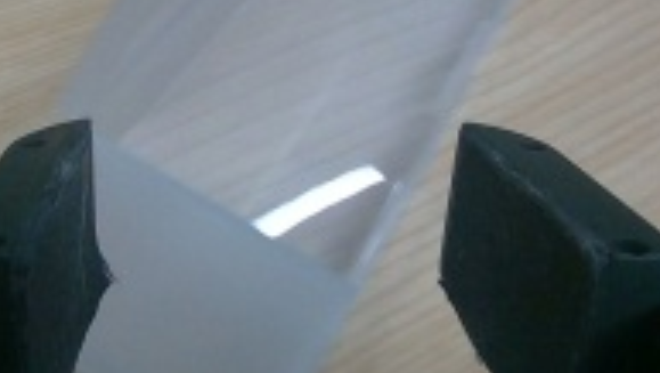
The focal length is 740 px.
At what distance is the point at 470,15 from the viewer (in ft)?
0.791

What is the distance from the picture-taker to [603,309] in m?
0.078

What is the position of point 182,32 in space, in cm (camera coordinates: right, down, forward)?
(-4.2, -4.4, 20.7)

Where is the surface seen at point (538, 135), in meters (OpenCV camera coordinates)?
(0.057, -0.015, 0.219)

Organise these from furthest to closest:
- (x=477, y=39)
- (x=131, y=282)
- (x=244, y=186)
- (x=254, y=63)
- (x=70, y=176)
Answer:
(x=477, y=39) → (x=254, y=63) → (x=244, y=186) → (x=131, y=282) → (x=70, y=176)

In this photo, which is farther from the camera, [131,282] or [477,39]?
[477,39]

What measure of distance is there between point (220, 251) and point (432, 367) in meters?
0.054

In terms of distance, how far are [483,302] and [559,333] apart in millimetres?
16

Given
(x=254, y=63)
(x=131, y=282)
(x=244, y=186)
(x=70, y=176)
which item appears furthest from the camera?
(x=254, y=63)

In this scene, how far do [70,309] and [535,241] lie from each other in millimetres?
54

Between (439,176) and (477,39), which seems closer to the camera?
(439,176)

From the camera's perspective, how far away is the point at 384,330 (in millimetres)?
173

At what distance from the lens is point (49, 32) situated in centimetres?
19.8

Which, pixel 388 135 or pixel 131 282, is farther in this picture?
pixel 388 135

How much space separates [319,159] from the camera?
19.6 cm

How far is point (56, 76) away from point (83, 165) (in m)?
0.106

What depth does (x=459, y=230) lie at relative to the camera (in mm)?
106

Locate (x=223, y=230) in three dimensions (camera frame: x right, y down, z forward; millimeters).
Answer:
(-26, 11, 177)

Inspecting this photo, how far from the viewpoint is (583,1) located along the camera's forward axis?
25.8cm

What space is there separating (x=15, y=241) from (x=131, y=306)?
9.3 centimetres

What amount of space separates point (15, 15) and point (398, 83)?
11.1cm

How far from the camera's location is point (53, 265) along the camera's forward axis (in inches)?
3.13

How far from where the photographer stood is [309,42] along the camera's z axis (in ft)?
0.717
